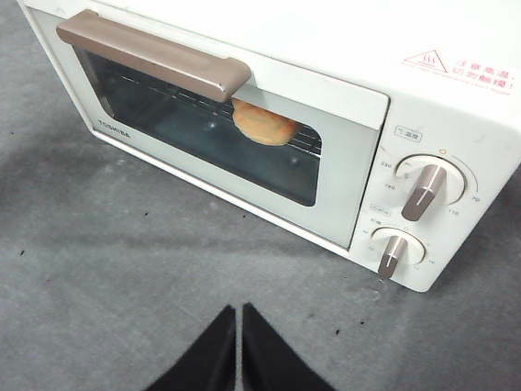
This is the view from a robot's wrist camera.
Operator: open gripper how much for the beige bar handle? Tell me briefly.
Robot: Somewhere near 2.4 cm.
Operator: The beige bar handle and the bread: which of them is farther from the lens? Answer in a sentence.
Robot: That's the bread.
